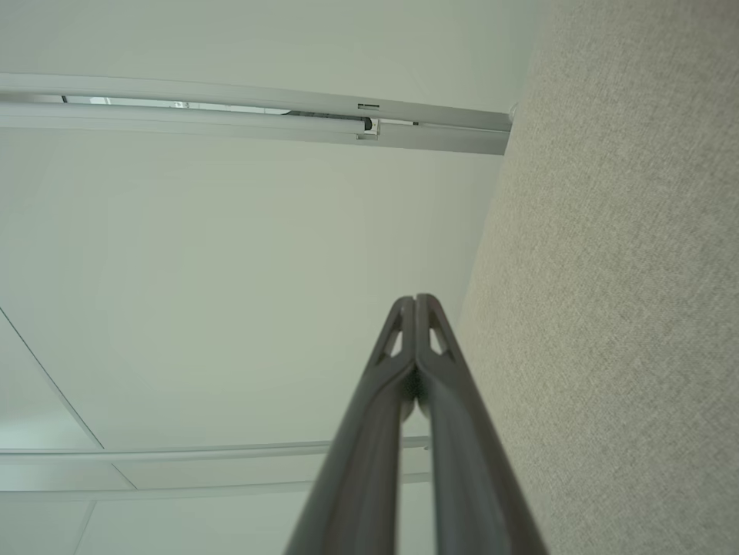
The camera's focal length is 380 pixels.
Input: Please tell me the depth of the point at [613, 258] as seen from the camera. In centimetres, please. A rough figure will do. Say it as you would aloud.
Output: twenty centimetres
Input: Work out which of the point at [487, 99] and the point at [230, 355] is closer to the camera.
Output: the point at [487, 99]
Input: Estimate the distance that separates the point at [157, 313] and the point at [594, 430]. In centimetres, please. A rough figure will do. Say it as you would aloud.
Output: ninety-one centimetres
Input: Tell me which of the point at [235, 272] and the point at [594, 430] is more distant from the lens.
Output: the point at [235, 272]
Input: Does the point at [198, 48] sit beyond the 100 centimetres mark from the camera? Answer yes or no.
Output: no
Input: what depth is the point at [157, 313] at
In centimetres, please. A rough figure will do. Say it as you would aloud.
Output: eighty-nine centimetres
Input: Determine the distance from the point at [613, 258] to the point at [235, 272]. In centimetres, please. A rough figure will do. Say it as you would aloud.
Output: seventy-six centimetres
